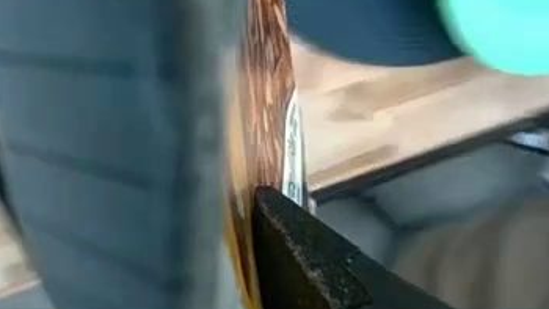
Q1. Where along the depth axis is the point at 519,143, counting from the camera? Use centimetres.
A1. 52.4 cm

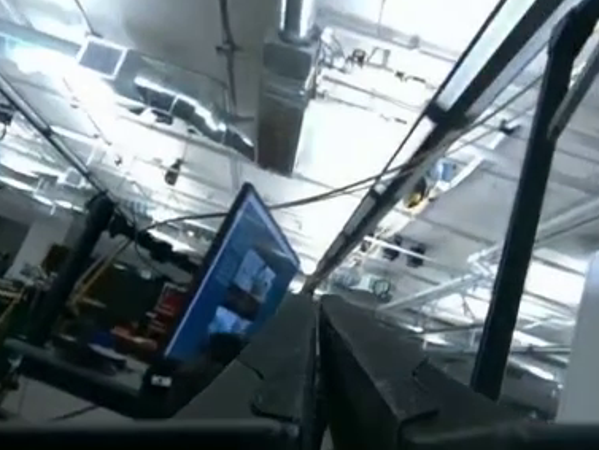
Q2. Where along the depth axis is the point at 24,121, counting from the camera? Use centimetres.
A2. 431.3 cm

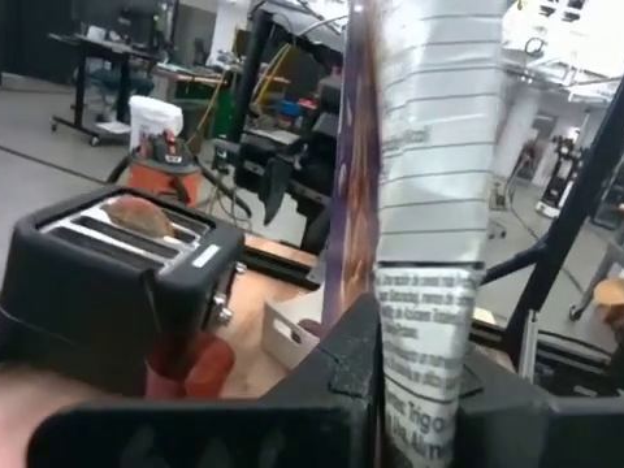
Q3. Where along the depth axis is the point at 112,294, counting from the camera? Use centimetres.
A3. 46.4 cm

